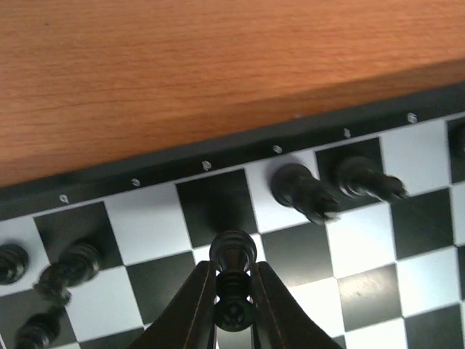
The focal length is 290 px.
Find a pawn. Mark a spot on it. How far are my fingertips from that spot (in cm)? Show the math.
Where the fingertips would meet: at (234, 279), depth ~ 9.5 cm
Pawn: at (296, 189), depth ~ 10.5 cm
Forward = object depth - fingertip depth = 10.5 - 9.5 = 1.0 cm
Right of the fingertips ~ 2.3 cm
Down from the fingertips ~ -3.0 cm
Straight-line distance = sqrt(forward**2 + right**2 + down**2) = sqrt(1.0**2 + 2.3**2 + (-3.0)**2) = 3.9 cm
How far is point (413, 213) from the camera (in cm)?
13.5
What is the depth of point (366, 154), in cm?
12.8
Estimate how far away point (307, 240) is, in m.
0.133
